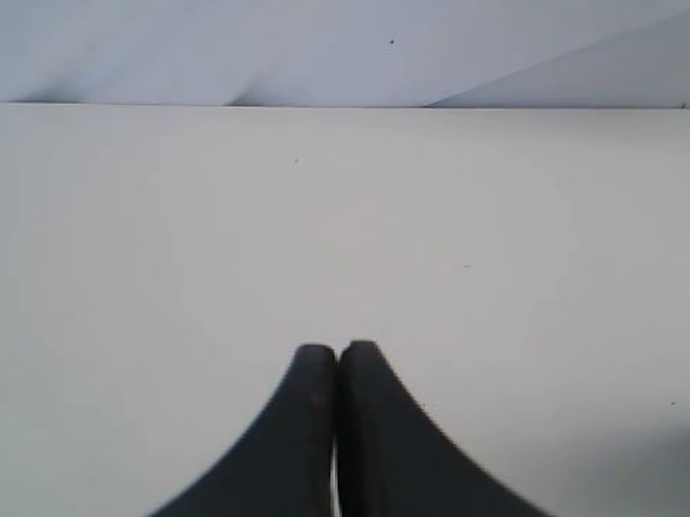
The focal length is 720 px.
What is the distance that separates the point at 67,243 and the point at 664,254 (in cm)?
40.2

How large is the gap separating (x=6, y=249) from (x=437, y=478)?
1.567 ft

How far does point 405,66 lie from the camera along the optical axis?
2.189 ft

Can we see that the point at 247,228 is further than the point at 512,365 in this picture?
Yes

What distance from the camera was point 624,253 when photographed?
19.03 inches

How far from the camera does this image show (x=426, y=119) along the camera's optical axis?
0.667 m

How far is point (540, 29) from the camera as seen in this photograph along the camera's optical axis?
2.122 ft

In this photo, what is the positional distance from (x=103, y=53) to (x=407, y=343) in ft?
1.423

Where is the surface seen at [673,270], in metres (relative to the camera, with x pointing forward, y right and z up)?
(0.466, 0.209, -0.008)

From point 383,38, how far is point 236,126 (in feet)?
0.515

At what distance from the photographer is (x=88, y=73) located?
2.213 ft

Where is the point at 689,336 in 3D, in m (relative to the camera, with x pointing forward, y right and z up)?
(0.413, 0.193, -0.044)

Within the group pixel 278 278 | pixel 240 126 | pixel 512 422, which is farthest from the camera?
pixel 240 126

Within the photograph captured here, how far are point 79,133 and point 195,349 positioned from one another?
32.9 cm

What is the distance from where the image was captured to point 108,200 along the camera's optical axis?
54.4 cm

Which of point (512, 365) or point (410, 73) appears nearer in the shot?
point (512, 365)

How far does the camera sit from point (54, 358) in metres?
0.400

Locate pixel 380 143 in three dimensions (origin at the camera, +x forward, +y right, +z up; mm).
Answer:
(624, 31, 100)

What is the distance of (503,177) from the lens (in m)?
0.570

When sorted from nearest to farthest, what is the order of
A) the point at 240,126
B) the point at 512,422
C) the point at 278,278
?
the point at 512,422, the point at 278,278, the point at 240,126

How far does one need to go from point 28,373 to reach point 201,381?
0.095m

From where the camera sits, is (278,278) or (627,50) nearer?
(278,278)

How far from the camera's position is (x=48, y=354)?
0.402 meters
